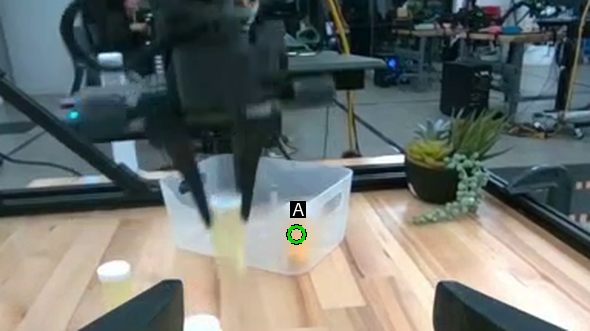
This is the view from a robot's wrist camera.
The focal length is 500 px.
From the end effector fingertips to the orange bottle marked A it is 397 mm.
